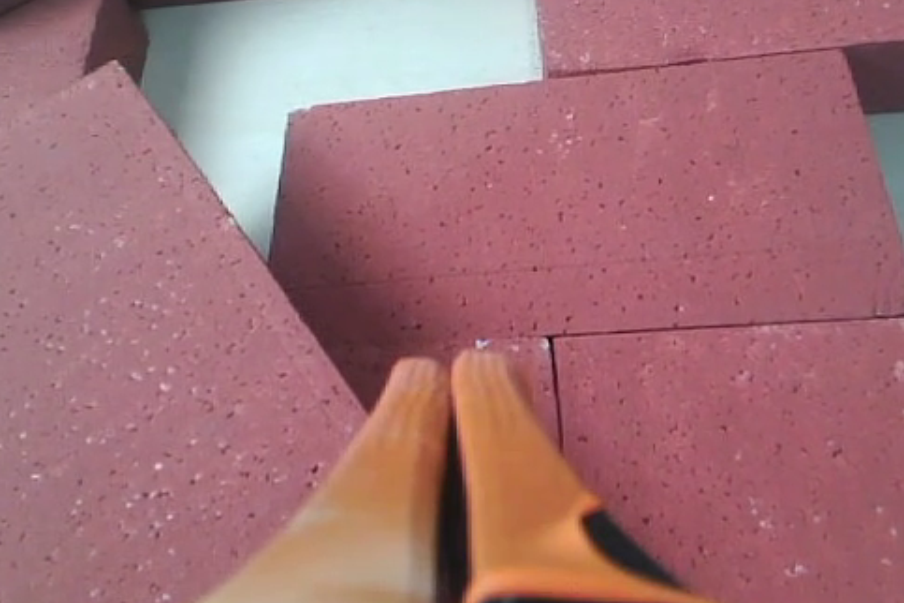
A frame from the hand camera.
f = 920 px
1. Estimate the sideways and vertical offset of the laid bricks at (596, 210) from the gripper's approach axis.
right 5.6 cm, down 6.3 cm
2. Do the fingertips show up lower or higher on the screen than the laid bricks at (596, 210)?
lower
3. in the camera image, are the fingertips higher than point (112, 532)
yes
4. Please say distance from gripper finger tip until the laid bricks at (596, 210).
about 24.0 cm
